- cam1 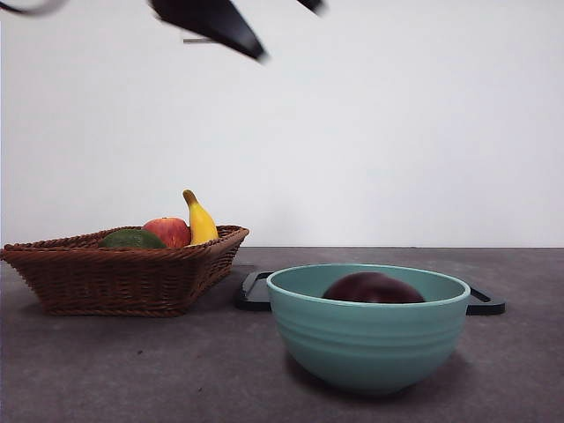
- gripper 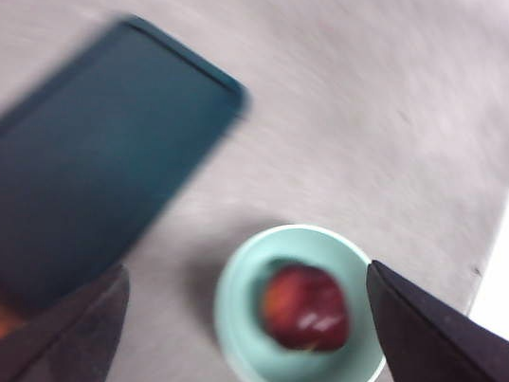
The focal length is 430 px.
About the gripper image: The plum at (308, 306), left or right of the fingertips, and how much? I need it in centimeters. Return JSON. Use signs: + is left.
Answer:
{"left_cm": -3.9}
